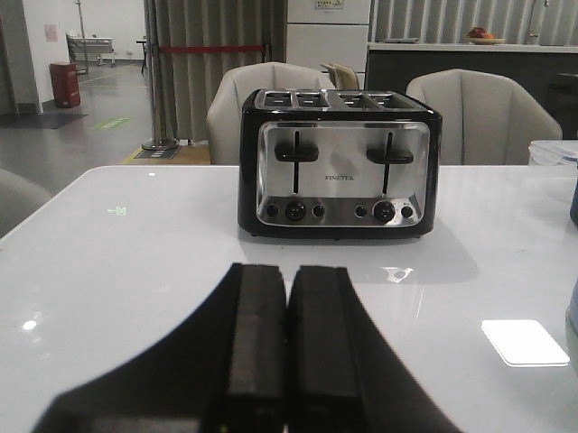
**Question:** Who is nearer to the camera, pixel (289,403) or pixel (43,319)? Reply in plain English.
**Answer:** Pixel (289,403) is nearer.

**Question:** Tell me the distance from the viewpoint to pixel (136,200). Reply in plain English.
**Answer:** Close to 725 millimetres.

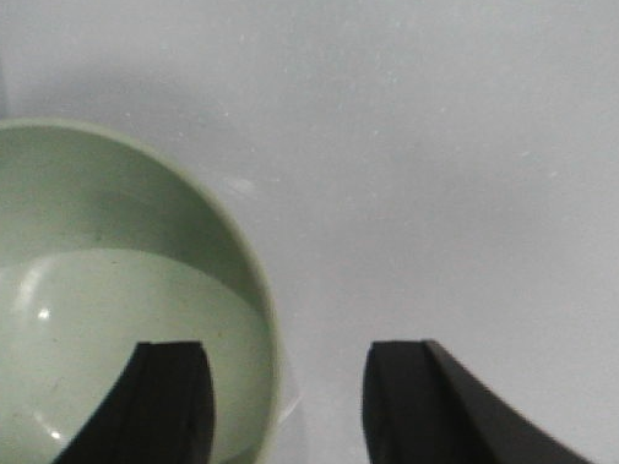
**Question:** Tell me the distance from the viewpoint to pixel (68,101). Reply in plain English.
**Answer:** Close to 215 millimetres.

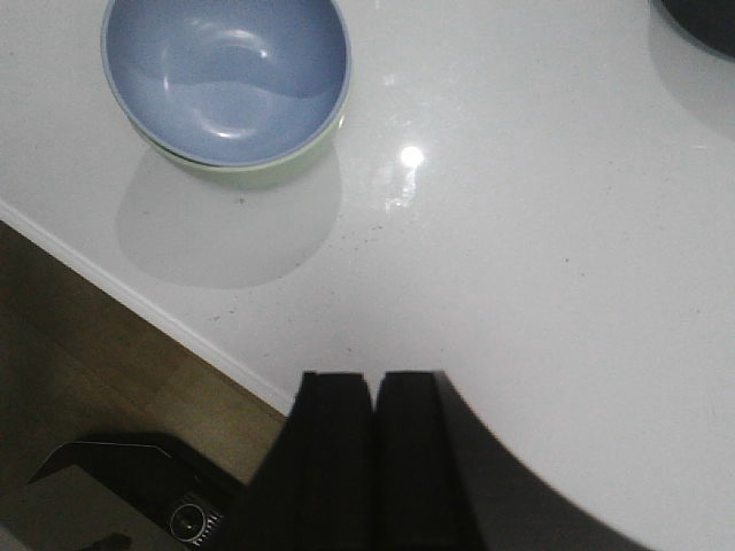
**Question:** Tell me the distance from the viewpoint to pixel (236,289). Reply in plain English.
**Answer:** Close to 342 millimetres.

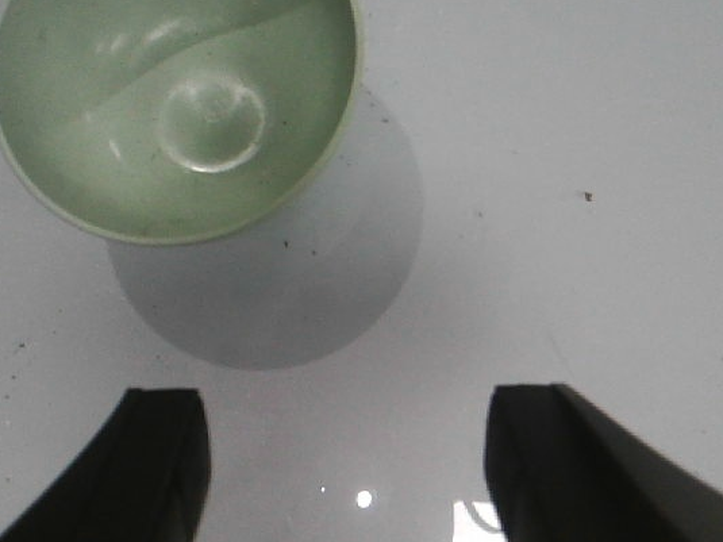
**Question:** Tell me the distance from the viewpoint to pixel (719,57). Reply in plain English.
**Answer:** Close to 288 millimetres.

